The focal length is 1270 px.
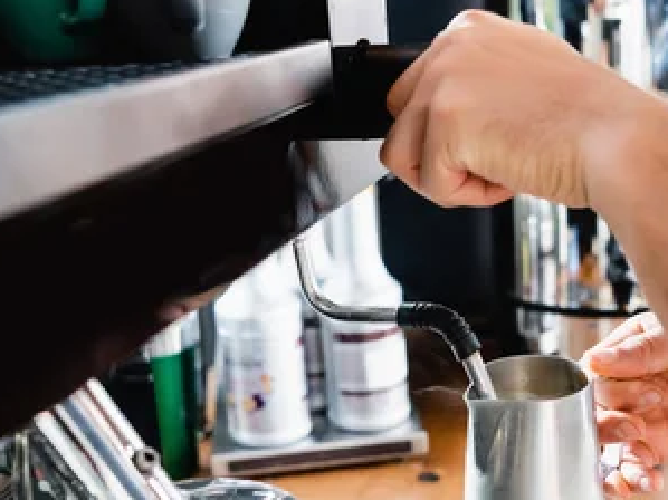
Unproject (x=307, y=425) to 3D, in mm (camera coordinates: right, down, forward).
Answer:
(-27, 179, 1299)

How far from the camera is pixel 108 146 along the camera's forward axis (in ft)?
1.18

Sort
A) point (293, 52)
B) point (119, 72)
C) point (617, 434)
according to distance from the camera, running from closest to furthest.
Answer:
point (119, 72) → point (293, 52) → point (617, 434)

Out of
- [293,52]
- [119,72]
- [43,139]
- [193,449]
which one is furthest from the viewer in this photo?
[193,449]

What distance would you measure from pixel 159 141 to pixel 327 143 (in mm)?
155

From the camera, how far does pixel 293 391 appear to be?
4.19ft

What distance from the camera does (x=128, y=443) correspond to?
47 cm

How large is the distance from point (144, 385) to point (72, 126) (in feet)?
2.99

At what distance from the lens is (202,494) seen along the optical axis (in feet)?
1.65

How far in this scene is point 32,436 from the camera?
46cm

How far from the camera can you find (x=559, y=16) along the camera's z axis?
4.24 feet

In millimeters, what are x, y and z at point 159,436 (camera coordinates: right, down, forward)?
(-173, 186, 1275)

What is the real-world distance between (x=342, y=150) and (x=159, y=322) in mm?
185

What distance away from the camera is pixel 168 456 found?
4.21 feet

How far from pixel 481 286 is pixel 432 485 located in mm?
507

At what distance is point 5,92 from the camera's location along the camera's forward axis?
374 millimetres

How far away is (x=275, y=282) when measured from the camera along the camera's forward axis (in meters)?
1.25

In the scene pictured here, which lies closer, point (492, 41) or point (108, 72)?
point (108, 72)

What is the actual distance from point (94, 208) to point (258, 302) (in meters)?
0.89

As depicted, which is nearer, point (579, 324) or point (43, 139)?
point (43, 139)

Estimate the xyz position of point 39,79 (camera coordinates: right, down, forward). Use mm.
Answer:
(-94, -54, 419)

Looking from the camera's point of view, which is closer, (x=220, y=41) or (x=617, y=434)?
(x=220, y=41)

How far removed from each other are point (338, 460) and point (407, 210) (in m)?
0.49
